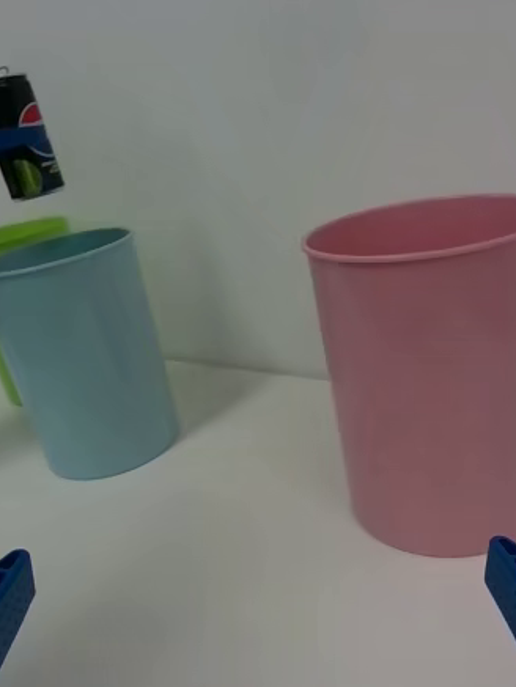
From the viewpoint of this photo, the spot at pixel (x=62, y=227) is 798 mm away.
Depth-wise, of the spot at pixel (x=329, y=280) and the spot at pixel (x=277, y=110), the nearer is the spot at pixel (x=329, y=280).
Along the camera's viewing axis, the spot at pixel (x=217, y=514) is 520 mm out.
